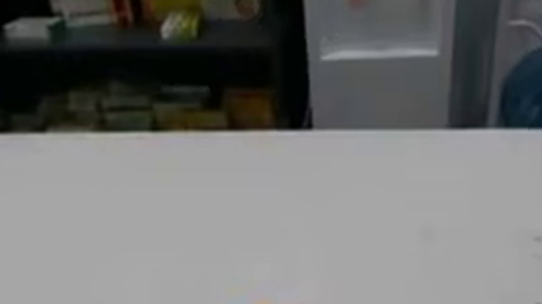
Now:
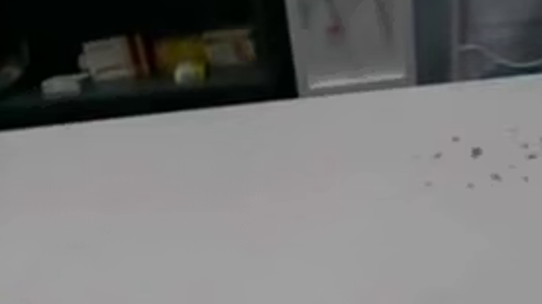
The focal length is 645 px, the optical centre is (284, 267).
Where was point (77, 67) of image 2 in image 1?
[48, 9]
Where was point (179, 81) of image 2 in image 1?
[167, 36]
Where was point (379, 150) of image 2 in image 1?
[461, 280]
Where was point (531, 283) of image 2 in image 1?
out of view
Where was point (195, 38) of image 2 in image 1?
out of view
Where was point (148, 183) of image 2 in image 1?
[22, 302]
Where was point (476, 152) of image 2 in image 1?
out of view
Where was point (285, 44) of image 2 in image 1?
[297, 0]
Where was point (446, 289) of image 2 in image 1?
out of view
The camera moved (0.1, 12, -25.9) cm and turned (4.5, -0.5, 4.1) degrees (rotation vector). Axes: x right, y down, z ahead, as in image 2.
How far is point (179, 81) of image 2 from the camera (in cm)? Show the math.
In image 1: (167, 36)
Lens distortion: small
Corrected for the turn = (167, 36) rotated by (-4.5, 0.5, -4.1) degrees = (162, 100)
Disparity in y = 100 - 81 = 19 px
Pixels from centre = 100 - 267 = -167 px
Depth = (focal length * move down - pixels from centre * move ahead) / disparity = (645 * 12 - (-167) * (-25.9)) / 19 = (7740 - 4325.3) / 19 = 3414.7 / 19 = 179.7 cm
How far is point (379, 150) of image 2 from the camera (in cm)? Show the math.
In image 1: (461, 280)
Lens distortion: small
Corrected for the turn = (461, 280) rotated by (-4.5, 0.5, -4.1) degrees = (470, 318)
Disparity in y = 318 - 150 = 168 px
Pixels from centre = 318 - 267 = 51 px
Depth = (focal length * move down - pixels from centre * move ahead) / disparity = (645 * 12 - 51 * (-25.9)) / 168 = (7740 - (-1320.9)) / 168 = 9060.9 / 168 = 53.9 cm
